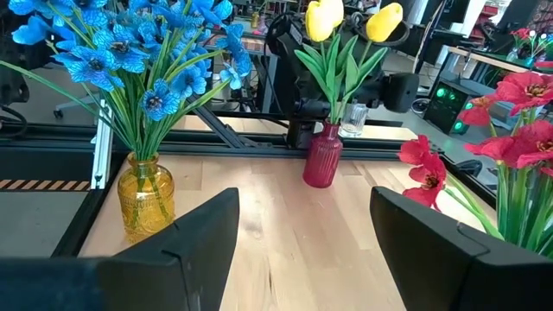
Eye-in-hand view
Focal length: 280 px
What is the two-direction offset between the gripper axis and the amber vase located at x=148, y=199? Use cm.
Left 16.5 cm and down 11.5 cm.
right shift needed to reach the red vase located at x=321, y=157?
Yes.
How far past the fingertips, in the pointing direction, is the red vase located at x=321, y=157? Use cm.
37.9 cm.
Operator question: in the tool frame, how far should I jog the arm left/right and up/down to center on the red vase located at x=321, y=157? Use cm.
Right 7.3 cm and down 13.0 cm.
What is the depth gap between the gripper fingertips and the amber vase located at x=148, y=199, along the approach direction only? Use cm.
20.3 cm.
